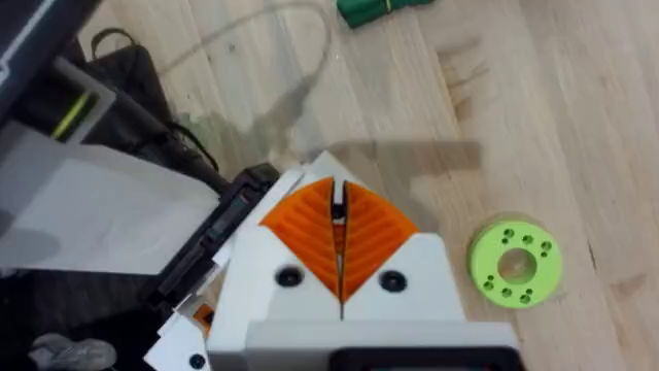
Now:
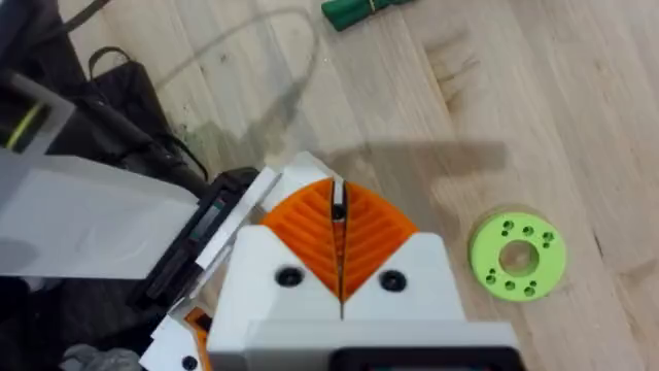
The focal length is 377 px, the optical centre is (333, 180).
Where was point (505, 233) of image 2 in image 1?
[505, 241]
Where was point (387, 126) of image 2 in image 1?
[395, 127]
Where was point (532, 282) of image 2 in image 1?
[528, 290]
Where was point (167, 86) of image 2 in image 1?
[171, 73]
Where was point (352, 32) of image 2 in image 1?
[365, 30]
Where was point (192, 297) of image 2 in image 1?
[198, 294]
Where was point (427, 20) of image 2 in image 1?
[441, 24]
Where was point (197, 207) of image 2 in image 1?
[217, 204]
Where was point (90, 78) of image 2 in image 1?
[91, 60]
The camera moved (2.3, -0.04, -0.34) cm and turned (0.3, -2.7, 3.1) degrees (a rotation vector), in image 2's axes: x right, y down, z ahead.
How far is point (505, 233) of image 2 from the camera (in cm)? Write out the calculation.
Match in image 1: (505, 241)
Lens distortion: small
Without the rotation = (505, 241) rotated by (-0.3, 2.7, -3.1) degrees = (530, 234)
Parallax in x = 530 - 505 = 25 px
Pixels from centre = 530 - 333 = 197 px
Depth = (focal length · move right - pixels from centre · move ahead) / parallax = (377 · 2.3 - 197 · (-0.34)) / 25 = (867.1 - (-66.98)) / 25 = 934.08 / 25 = 37.4 cm
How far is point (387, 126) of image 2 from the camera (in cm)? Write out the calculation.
Match in image 1: (395, 127)
Lens distortion: small
Without the rotation = (395, 127) rotated by (-0.3, 2.7, -3.1) degrees = (410, 125)
Parallax in x = 410 - 387 = 23 px
Pixels from centre = 410 - 333 = 77 px
Depth = (focal length · move right - pixels from centre · move ahead) / parallax = (377 · 2.3 - 77 · (-0.34)) / 23 = (867.1 - (-26.18)) / 23 = 893.28 / 23 = 38.8 cm
